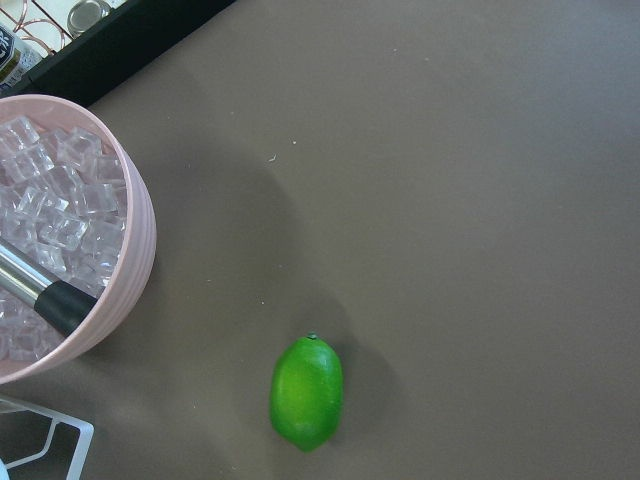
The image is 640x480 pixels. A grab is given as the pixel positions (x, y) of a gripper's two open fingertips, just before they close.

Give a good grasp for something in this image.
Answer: [[263, 390], [363, 393]]

